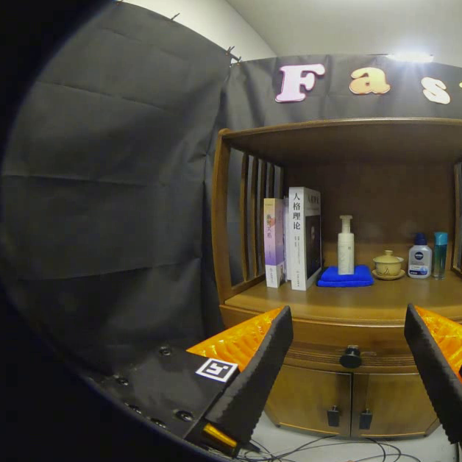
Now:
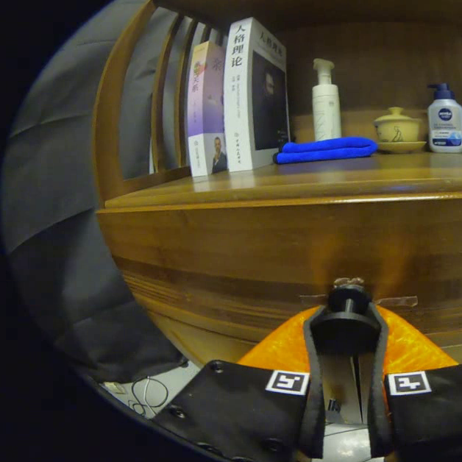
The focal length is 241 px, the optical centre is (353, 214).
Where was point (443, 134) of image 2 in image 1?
[416, 267]
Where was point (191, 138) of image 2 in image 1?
[268, 266]
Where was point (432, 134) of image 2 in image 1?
[410, 267]
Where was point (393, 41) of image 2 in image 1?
[395, 188]
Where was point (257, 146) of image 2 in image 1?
[307, 276]
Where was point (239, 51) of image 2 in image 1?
[297, 217]
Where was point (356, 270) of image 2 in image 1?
[355, 347]
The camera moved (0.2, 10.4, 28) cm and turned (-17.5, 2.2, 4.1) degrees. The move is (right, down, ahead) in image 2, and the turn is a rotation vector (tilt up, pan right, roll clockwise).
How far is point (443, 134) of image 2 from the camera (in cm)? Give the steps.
In image 1: (416, 267)
Lens distortion: too large to triangulate
Estimated depth: about 34.3 cm
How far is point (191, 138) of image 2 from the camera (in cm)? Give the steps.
In image 1: (268, 266)
Lens distortion: too large to triangulate
Estimated depth: about 25.3 cm
